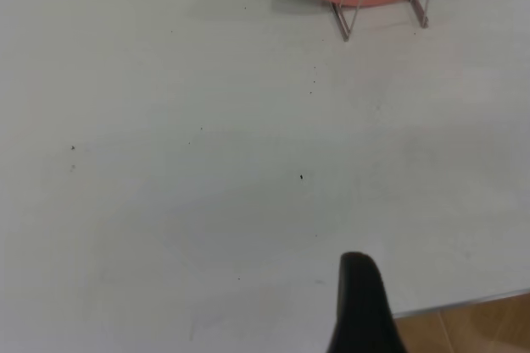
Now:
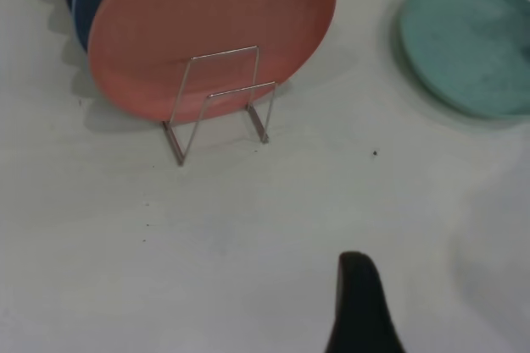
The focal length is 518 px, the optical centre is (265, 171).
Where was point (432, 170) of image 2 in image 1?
out of view
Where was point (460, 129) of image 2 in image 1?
out of view
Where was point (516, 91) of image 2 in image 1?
out of view
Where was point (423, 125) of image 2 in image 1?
out of view
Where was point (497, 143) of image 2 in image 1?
out of view
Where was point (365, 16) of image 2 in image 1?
out of view
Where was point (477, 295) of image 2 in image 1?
out of view
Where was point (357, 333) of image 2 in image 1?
on the gripper
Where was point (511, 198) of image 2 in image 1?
out of view
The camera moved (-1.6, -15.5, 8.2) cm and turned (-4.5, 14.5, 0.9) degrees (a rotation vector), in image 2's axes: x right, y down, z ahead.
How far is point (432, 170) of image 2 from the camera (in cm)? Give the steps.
Match in image 1: out of view, so can't triangulate
Depth ≈ 49.4 cm
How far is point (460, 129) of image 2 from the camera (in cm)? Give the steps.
Match in image 1: out of view, so can't triangulate
Depth ≈ 52.3 cm
